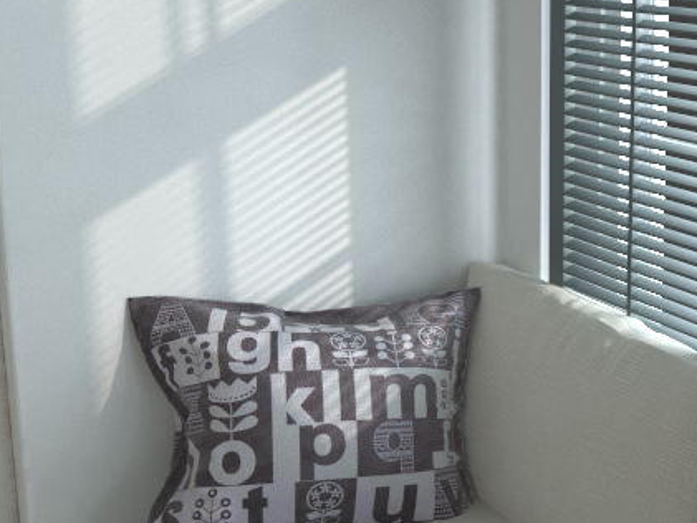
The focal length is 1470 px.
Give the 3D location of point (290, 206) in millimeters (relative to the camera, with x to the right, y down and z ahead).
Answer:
(-85, -84, 2245)

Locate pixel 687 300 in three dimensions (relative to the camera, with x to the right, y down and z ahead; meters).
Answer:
(0.46, 0.05, 1.94)

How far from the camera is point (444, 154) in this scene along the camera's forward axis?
7.66 ft

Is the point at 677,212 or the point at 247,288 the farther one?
the point at 247,288

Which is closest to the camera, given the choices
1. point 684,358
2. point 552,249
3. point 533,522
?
point 684,358

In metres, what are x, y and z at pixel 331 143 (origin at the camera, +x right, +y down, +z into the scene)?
(-0.02, -0.18, 2.25)

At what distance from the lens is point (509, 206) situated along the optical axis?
2390mm

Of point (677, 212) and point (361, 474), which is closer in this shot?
point (677, 212)

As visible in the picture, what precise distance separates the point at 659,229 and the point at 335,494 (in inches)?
23.5

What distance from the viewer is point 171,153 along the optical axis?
215 cm

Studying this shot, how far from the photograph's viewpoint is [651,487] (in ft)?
6.08

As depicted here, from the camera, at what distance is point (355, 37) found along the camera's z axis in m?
2.23

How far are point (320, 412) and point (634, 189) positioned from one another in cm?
55

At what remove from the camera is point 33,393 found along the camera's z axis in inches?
84.3

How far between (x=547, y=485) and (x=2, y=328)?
31.4 inches

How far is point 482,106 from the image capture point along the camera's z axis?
7.69ft

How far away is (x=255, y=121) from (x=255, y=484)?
0.53m

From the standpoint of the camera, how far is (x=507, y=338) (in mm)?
2203

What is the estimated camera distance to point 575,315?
6.88ft

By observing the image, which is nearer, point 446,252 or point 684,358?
point 684,358

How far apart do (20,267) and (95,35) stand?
34 centimetres

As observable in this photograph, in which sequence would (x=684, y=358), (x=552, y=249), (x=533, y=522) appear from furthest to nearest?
(x=552, y=249) → (x=533, y=522) → (x=684, y=358)

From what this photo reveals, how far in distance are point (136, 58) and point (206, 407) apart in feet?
1.64
